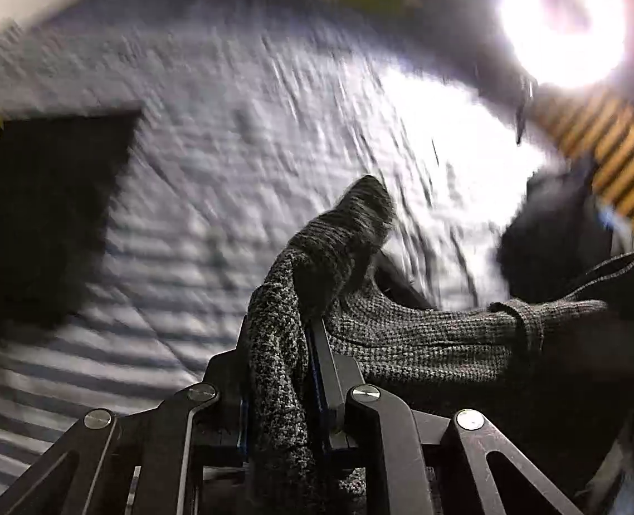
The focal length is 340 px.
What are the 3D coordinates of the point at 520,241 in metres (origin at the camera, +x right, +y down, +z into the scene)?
(0.244, -0.015, 0.359)

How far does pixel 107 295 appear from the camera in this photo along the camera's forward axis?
0.676 feet

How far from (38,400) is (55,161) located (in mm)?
206

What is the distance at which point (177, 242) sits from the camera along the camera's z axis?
0.247 metres

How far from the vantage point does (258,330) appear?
0.315 ft

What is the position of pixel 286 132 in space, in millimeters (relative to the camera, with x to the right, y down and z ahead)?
(-32, -137, 361)

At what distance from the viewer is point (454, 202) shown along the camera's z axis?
0.385 metres

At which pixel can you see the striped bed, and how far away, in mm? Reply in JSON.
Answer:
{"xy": [225, 124], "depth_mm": 340}

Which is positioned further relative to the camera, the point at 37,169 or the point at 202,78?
the point at 202,78

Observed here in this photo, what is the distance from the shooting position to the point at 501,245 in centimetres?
37.2

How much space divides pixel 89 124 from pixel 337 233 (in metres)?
0.298

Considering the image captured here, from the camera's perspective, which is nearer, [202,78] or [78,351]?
[78,351]

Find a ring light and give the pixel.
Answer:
(565, 13)

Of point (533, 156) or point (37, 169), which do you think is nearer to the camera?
point (37, 169)

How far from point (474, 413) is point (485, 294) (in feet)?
0.941

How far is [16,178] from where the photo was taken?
20.8cm

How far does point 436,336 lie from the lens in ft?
0.430

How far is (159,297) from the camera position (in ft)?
0.719

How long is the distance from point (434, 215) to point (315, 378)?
0.311 m
